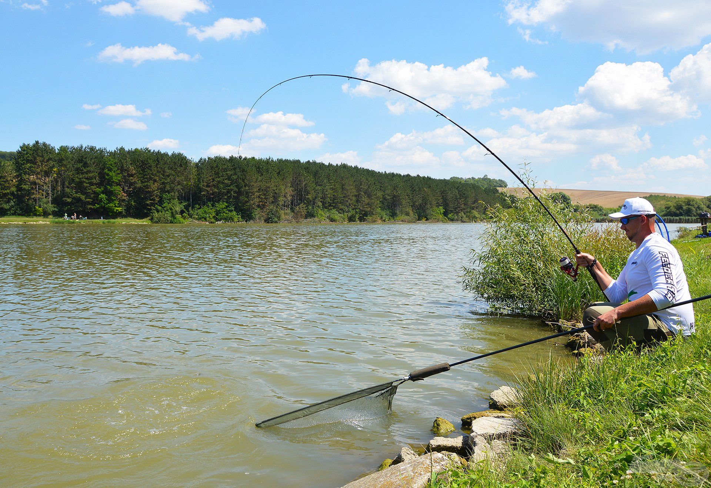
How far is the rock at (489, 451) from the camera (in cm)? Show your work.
Opposite edges: (472, 449), (509, 449)
True size ≈ 33.6 cm
Size in pixels = 509 - 472 = 37 px
Focal length ≈ 480 px
Distance from the camera = focal length · true size / size in pixels = 480 · 33.6 / 37 = 435.9 cm
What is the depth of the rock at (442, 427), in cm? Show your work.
Opposite edges: (431, 429), (455, 429)
True size ≈ 31.2 cm
Size in pixels = 455 - 431 = 24 px
Distance from the camera = focal length · true size / size in pixels = 480 · 31.2 / 24 = 624.0 cm
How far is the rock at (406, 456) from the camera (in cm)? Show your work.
Opposite edges: (391, 464), (418, 455)
True size ≈ 30.6 cm
Size in pixels = √((418 - 391)² + (464 - 455)²) = 28 px
Distance from the camera = focal length · true size / size in pixels = 480 · 30.6 / 28 = 524.6 cm
